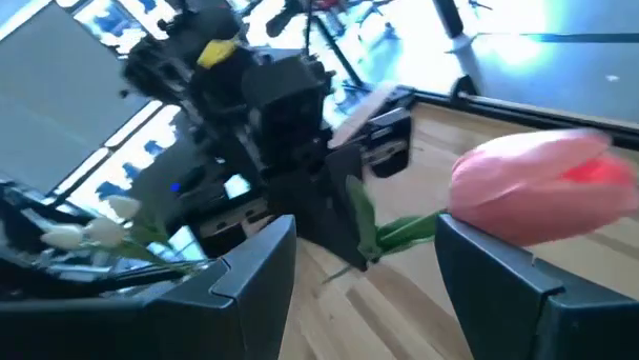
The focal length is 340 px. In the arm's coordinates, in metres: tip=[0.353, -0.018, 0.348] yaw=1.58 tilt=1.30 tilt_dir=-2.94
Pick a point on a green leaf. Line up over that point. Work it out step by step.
Green leaf: pixel (370, 250)
Going straight down, the gripper lands: below the picture
Gap right in the picture ≈ -0.035 m
Gap up in the picture ≈ 0.045 m
Picture right, in the arm's axes = (cos(yaw), sin(yaw)) = (cos(1.58), sin(1.58)) = (-0.009, 1.000)
Picture up, in the arm's axes = (-sin(yaw), cos(yaw)) = (-1.000, -0.009)
Move = gap right × picture right + gap up × picture up = -0.035 × (-0.009, 1.000) + 0.045 × (-1.000, -0.009) = (-0.045, -0.035) m
New position = tip + move = (0.353, -0.018) + (-0.045, -0.035) = (0.308, -0.053) m
Distance to move = √((-0.045)² + (-0.035)²) = 0.057 m
Lined up already (within 0.02 m)? 0.057 ≥ 0.02, so no
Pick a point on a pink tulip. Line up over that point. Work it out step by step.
Pink tulip: pixel (542, 186)
Going straight down, the gripper lands: below the picture
Gap right in the picture ≈ 0.049 m
Gap up in the picture ≈ -0.004 m
Picture right, in the arm's axes = (cos(yaw), sin(yaw)) = (cos(1.58), sin(1.58)) = (-0.009, 1.000)
Picture up, in the arm's axes = (-sin(yaw), cos(yaw)) = (-1.000, -0.009)
Move = gap right × picture right + gap up × picture up = 0.049 × (-0.009, 1.000) + (-0.004) × (-1.000, -0.009) = (0.004, 0.049) m
New position = tip + move = (0.353, -0.018) + (0.004, 0.049) = (0.357, 0.031) m
Distance to move = √(0.004² + 0.049²) = 0.049 m
Lined up already (within 0.02 m)? 0.049 ≥ 0.02, so no
